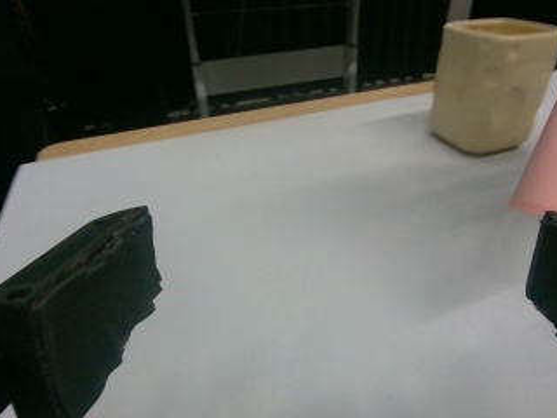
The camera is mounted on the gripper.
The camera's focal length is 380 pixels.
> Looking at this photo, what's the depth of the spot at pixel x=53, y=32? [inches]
It's about 60.6 in away.
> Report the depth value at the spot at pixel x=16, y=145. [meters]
Roughly 1.253 m.
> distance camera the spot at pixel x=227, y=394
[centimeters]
Roughly 18.1 cm from the viewpoint.
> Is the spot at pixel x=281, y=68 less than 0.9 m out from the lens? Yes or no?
no
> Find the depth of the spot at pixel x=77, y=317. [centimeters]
Looks like 6.4 cm.
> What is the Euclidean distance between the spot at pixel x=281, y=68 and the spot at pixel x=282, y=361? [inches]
Straight line: 71.2 in.
